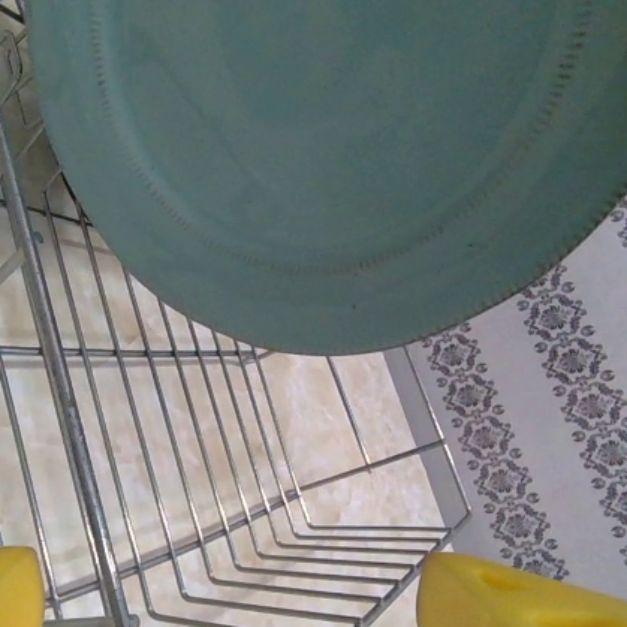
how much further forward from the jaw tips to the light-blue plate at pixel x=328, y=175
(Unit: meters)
about 0.145 meters
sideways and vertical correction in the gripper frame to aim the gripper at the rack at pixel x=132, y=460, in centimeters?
5.7 centimeters to the left; 12.8 centimeters down
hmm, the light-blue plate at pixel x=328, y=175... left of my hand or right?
right
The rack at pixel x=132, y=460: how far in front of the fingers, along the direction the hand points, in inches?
about 8.4 inches
